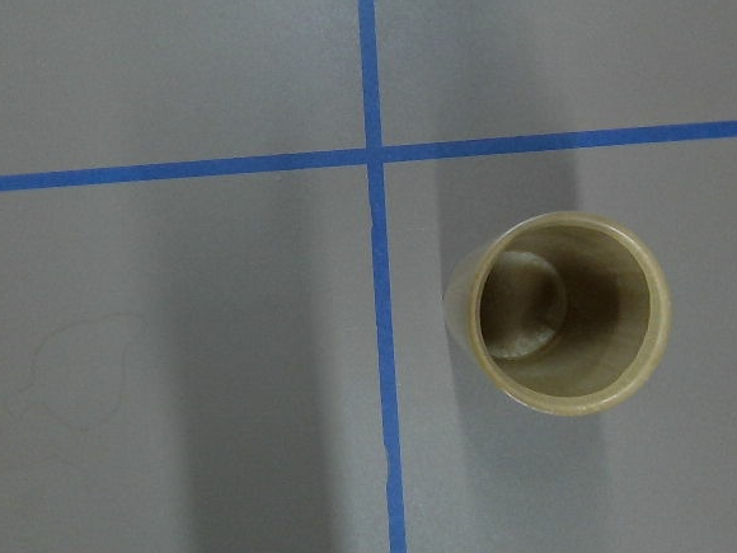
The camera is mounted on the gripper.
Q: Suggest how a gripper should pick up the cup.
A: Grip the rim gently from above.
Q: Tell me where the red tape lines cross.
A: The tape lines are blue, not red, and they cross above and to the left of the cup.
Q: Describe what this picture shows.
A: An open tan cup stands on a gray surface marked with two crossing strips of blue tape, seen from above.
Q: Estimate, in the real 3D scene, the distance from point (663, 52) to the tan cup at (564, 314). A rough figure will do.
A: From point (663, 52) to the tan cup at (564, 314) it is 0.17 metres.
